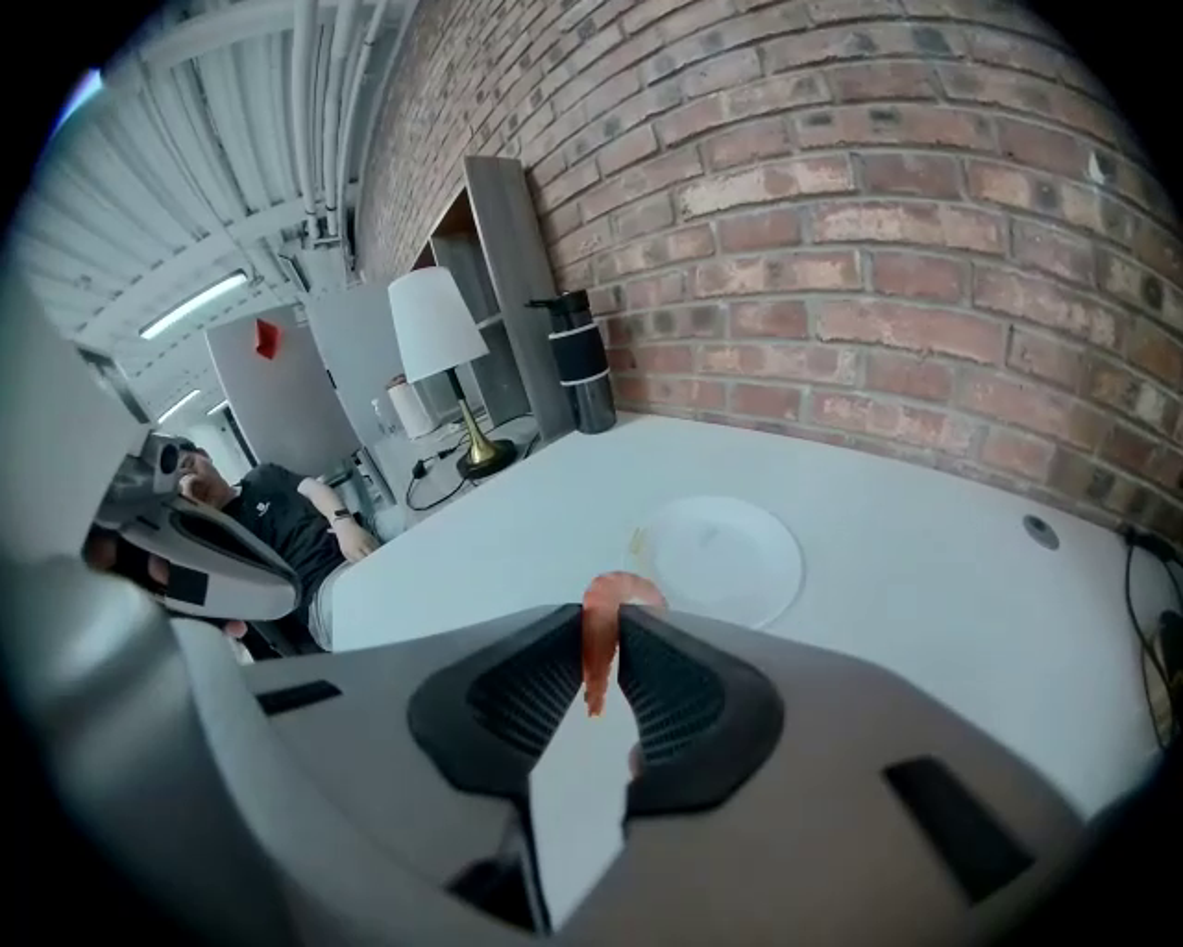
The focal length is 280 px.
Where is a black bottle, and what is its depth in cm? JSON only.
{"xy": [577, 343], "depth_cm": 43.1}
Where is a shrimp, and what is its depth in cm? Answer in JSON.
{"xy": [610, 590], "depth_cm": 12.0}
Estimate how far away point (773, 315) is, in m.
0.304
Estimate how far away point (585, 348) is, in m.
0.437
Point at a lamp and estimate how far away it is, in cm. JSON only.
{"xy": [437, 333], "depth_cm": 39.0}
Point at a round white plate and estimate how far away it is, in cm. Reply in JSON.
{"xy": [721, 557], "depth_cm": 22.6}
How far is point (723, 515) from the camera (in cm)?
26.1
